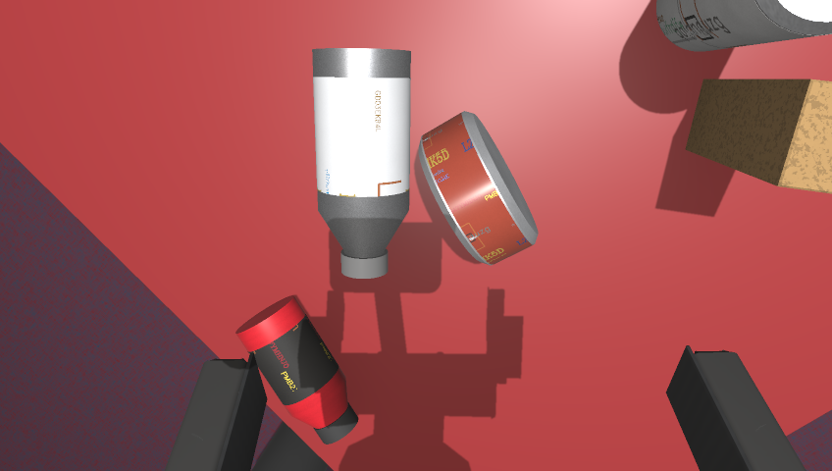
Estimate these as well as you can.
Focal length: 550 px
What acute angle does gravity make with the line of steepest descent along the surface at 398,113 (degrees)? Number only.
29

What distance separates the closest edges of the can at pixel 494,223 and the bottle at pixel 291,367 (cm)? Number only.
13.4

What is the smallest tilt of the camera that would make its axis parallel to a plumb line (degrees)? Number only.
18

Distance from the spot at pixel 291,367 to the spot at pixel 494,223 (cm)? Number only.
17.7

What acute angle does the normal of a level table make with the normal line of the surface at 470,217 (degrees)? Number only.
7

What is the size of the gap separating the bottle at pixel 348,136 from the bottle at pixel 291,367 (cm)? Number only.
4.7

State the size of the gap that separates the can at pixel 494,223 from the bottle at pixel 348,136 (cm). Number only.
0.9

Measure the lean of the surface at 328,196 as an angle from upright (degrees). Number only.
56

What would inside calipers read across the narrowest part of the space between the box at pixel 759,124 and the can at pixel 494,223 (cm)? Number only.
9.7

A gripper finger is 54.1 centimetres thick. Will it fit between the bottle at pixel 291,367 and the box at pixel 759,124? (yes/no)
no

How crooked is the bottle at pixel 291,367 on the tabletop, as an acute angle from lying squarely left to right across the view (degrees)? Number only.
60

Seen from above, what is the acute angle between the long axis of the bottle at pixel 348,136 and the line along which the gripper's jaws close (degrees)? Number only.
88

